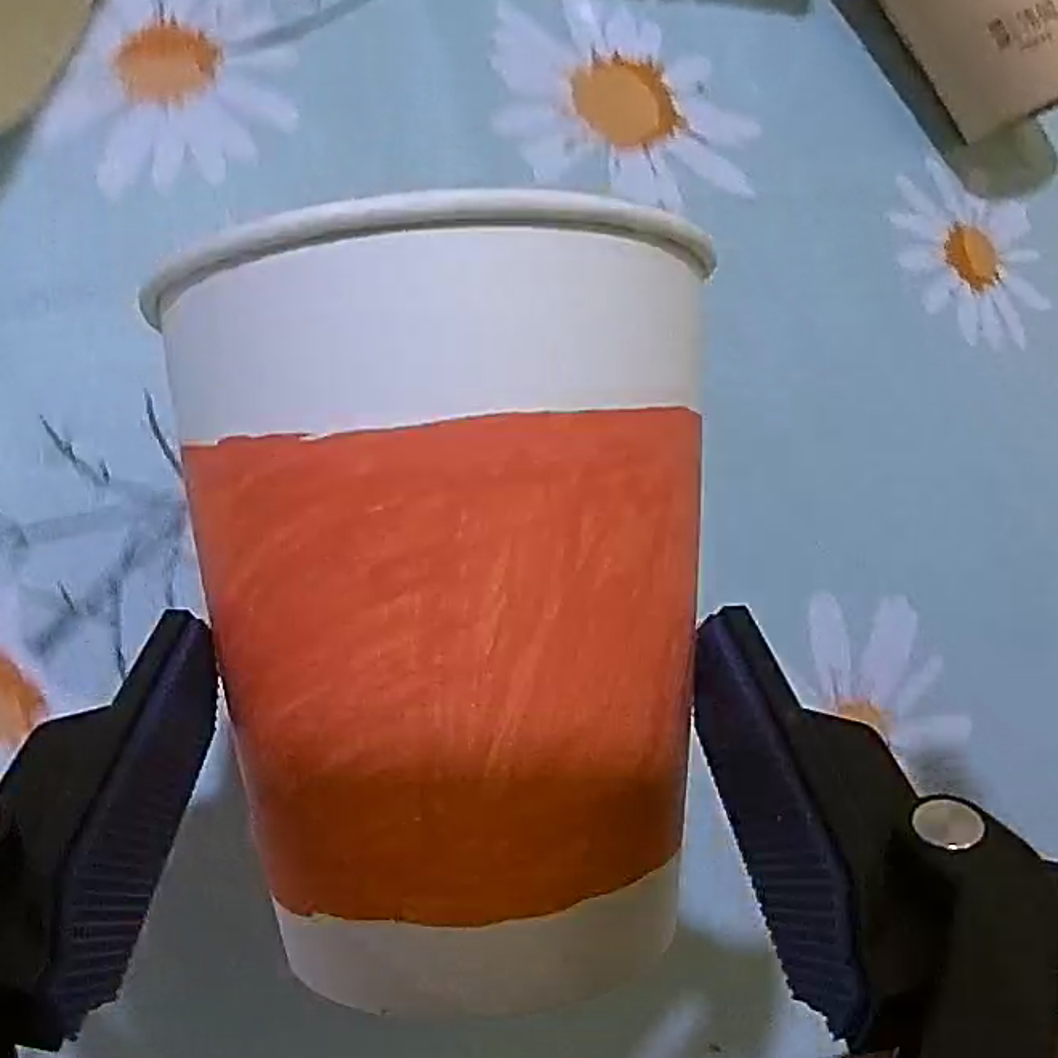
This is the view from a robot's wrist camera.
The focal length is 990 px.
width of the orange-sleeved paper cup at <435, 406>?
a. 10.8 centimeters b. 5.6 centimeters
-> b. 5.6 centimeters
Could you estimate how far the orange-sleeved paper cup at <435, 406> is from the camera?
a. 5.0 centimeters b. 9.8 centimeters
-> b. 9.8 centimeters
